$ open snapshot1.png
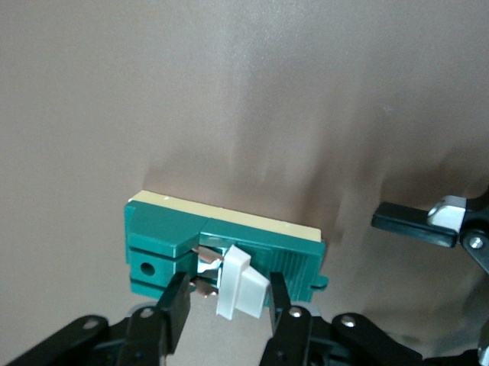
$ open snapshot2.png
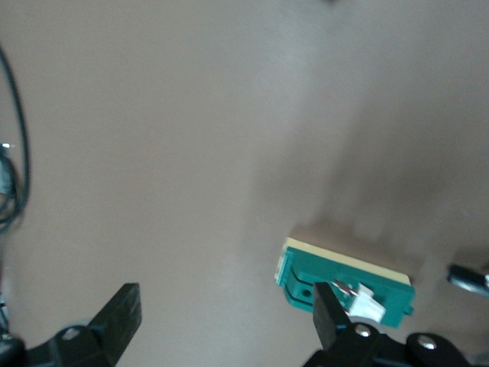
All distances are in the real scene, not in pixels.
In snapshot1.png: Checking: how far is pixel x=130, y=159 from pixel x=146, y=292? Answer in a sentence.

A straight line from pixel x=130, y=159 to pixel x=146, y=292 would be 8.3 cm long.

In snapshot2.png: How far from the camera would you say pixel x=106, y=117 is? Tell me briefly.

Pixel x=106, y=117 appears at a camera distance of 31.3 cm.

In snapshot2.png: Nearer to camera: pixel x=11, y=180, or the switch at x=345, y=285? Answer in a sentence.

Between pixel x=11, y=180 and the switch at x=345, y=285, the lens is nearest to the switch at x=345, y=285.

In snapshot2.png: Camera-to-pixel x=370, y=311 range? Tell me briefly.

Pixel x=370, y=311 sits 24.9 cm from the camera.

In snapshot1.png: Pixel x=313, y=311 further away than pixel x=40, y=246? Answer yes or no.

no

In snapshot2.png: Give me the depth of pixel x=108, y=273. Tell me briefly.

The scene depth at pixel x=108, y=273 is 39.7 cm.

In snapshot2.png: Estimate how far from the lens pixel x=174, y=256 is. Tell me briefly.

The camera's distance to pixel x=174, y=256 comes out to 35.1 cm.

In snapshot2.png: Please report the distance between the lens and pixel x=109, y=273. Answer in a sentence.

The estimated depth of pixel x=109, y=273 from the camera is 39.7 cm.

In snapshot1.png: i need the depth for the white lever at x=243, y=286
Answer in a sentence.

Relative to the camera, the white lever at x=243, y=286 sits at a depth of 15.4 cm.

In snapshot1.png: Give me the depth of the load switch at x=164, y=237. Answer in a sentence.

The camera sees the load switch at x=164, y=237 at a depth of 15.3 cm.

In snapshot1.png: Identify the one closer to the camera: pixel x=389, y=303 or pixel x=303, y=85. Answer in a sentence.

Of pixel x=303, y=85 and pixel x=389, y=303, the one nearer the lens is pixel x=303, y=85.

